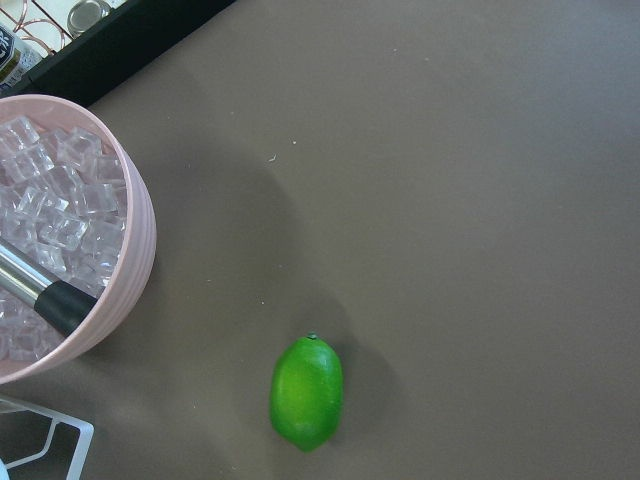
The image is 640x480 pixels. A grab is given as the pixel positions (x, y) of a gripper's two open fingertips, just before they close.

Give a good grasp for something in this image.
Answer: [[263, 390], [363, 393]]

